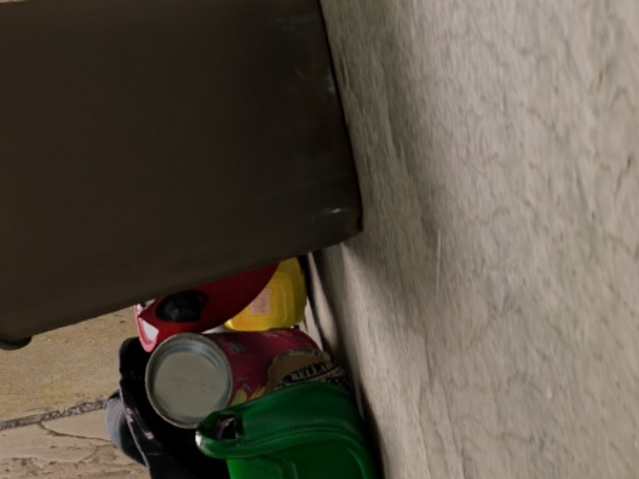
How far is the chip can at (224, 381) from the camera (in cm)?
103.1
